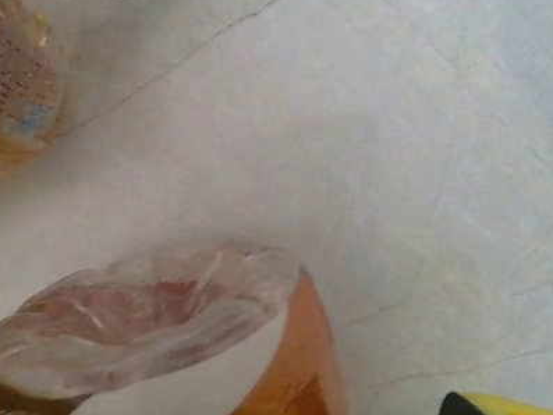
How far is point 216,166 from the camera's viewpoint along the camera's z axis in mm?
124

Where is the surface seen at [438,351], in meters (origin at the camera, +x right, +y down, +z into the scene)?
(0.035, 0.032, 0.125)

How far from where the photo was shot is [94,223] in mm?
127

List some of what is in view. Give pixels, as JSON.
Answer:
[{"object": "brown bottle", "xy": [158, 357]}]

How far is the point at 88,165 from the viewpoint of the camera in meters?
0.13

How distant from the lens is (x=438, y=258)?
4.86 inches

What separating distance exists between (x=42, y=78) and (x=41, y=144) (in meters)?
0.01

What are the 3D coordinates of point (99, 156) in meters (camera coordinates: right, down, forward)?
(-0.042, -0.012, 0.126)

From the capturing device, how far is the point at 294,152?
0.405 feet

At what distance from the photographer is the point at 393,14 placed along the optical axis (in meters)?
0.12

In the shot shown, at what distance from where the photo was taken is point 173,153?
12.5 centimetres

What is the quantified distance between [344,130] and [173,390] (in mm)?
76

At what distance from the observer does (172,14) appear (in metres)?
0.12

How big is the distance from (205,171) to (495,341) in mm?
73

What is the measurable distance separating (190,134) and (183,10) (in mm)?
28
